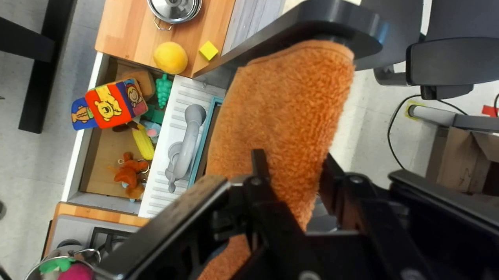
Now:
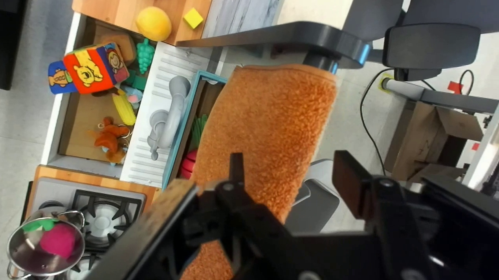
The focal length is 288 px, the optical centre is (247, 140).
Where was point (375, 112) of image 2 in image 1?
[404, 141]
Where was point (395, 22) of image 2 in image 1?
[416, 42]
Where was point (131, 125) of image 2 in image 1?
[150, 159]
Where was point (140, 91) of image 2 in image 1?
[159, 125]
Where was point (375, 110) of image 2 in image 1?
[404, 138]
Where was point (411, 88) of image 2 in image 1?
[442, 114]
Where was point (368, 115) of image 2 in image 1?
[397, 144]
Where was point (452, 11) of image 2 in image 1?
[476, 26]
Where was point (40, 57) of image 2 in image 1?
[70, 101]
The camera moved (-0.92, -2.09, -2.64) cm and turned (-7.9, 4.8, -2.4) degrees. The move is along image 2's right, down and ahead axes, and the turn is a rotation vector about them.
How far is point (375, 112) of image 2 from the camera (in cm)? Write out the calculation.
Match in image 1: (404, 141)
Lens distortion: small
Corrected for the turn = (404, 141) rotated by (7.9, -4.8, 2.4) degrees = (376, 108)
Disparity in y = 108 − 112 = -4 px, too small to triangulate
Estimated depth ≈ 140.5 cm
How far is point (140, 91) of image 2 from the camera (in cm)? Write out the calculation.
Match in image 1: (159, 125)
Lens distortion: small
Corrected for the turn = (159, 125) rotated by (7.9, -4.8, 2.4) degrees = (132, 79)
Disparity in y = 79 − 91 = -12 px
Pixels from centre = 79 − 140 = -61 px
Depth = (focal length × move down − pixels from centre × move ahead) / disparity = (288 × (-2.09) − (-61) × (-2.64)) / (-12) = (-601.92 − 161.04) / (-12) = -762.96 / (-12) = 63.6 cm
